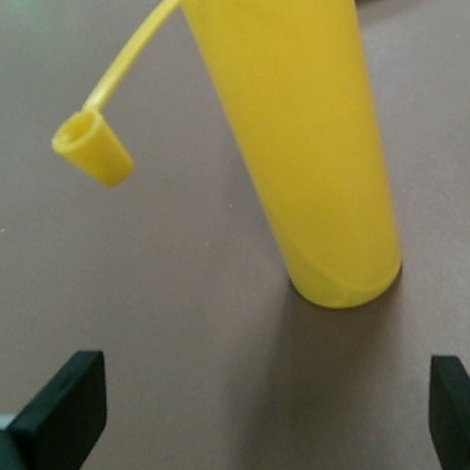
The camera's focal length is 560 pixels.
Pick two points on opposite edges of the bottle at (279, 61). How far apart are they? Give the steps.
Real size ≈ 4.4 cm
Endpoints: (209, 75), (361, 46)
Size in the image = √((361 - 209)² + (75 - 46)²) = 155 px
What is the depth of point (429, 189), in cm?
25.2
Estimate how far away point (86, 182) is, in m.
0.321
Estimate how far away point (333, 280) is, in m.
0.205
